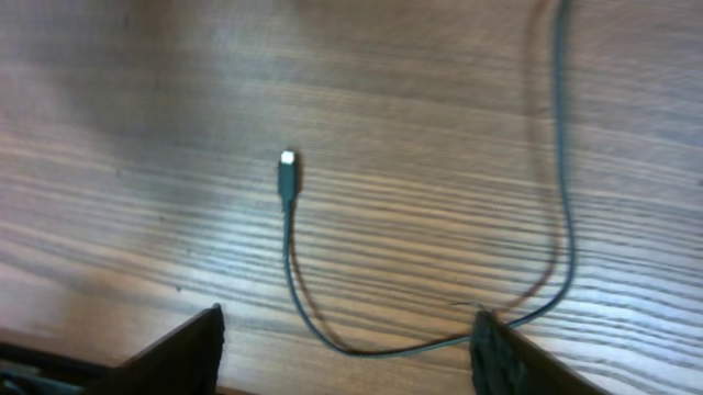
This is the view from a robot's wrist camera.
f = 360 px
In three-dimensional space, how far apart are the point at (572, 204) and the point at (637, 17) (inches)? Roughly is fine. About 4 in.
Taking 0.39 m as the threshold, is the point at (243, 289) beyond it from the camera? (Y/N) N.
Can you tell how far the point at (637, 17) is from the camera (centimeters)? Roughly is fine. About 16 cm.
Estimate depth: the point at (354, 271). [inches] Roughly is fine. About 10 in.
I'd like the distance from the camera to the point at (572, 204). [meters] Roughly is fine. About 0.20 m.
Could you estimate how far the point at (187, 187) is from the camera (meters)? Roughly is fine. About 0.24 m.
